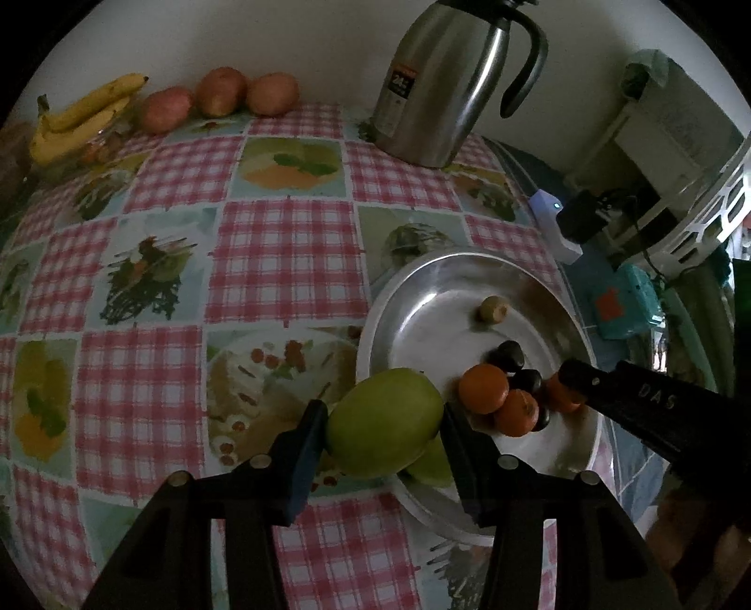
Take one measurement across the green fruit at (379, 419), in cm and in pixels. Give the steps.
True size ≈ 3.7 cm
Edges: (353, 388), (415, 460)
Size in pixels = √((415 − 353)² + (460 − 388)²) = 95 px
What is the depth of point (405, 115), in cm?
26.1
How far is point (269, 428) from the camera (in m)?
0.165
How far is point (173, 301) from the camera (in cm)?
17.5
